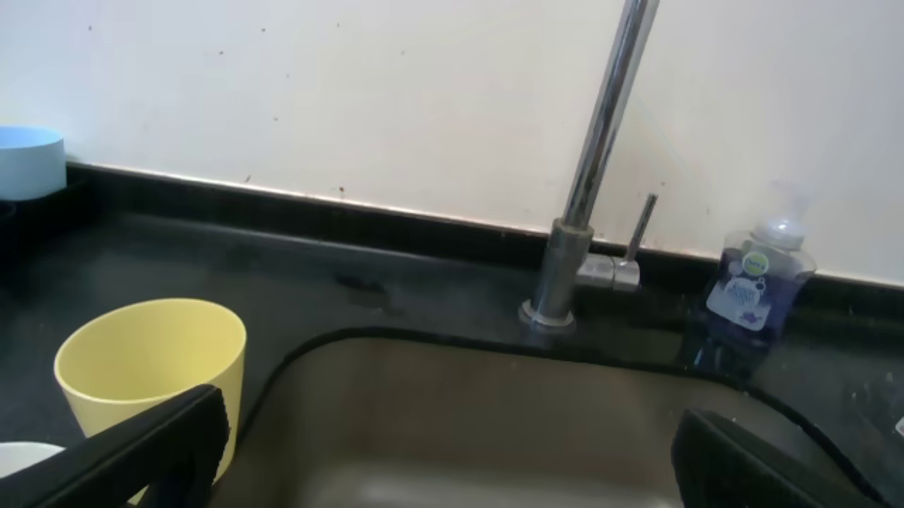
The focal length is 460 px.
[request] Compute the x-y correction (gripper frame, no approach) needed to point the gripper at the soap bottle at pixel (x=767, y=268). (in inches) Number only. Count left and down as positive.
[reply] -11.4, 5.3
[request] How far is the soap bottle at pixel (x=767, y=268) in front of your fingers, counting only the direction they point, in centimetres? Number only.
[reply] 30.7
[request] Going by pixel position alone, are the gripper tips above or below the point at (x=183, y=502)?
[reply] above
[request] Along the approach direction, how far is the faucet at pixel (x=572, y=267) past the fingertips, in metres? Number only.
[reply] 0.285
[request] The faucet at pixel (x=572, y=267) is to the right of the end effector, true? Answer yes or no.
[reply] yes
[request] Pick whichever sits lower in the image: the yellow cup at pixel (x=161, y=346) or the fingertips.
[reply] the fingertips
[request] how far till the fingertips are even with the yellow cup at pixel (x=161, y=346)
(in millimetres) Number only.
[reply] 122
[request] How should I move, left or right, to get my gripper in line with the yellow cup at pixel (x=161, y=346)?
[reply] left
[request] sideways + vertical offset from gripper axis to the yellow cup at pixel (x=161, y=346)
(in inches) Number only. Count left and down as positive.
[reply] 6.2, 3.2
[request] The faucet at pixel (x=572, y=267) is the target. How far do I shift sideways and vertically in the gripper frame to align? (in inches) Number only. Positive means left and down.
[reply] -4.0, 4.8
